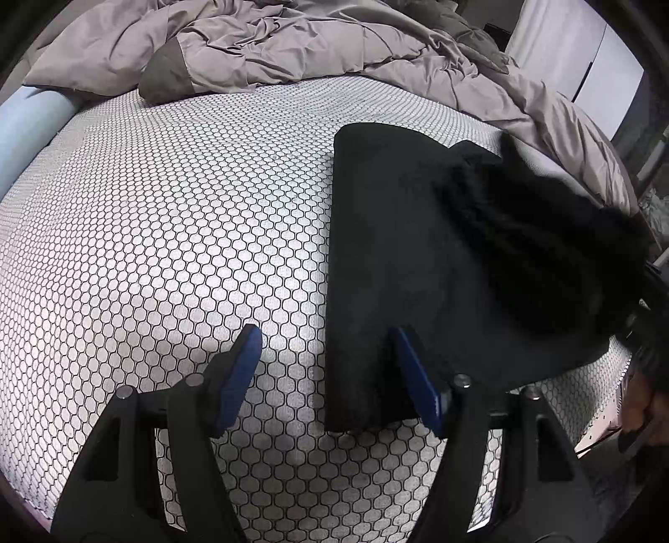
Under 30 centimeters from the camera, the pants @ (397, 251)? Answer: Yes
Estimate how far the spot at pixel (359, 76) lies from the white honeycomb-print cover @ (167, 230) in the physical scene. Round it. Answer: About 60 centimeters apart.
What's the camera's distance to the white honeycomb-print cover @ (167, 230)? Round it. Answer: The depth is 19 centimeters.
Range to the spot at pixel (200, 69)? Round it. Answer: It's roughly 35 centimeters from the lens.
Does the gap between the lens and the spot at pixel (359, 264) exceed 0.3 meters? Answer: No
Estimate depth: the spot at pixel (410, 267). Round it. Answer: It's 16 centimeters away.
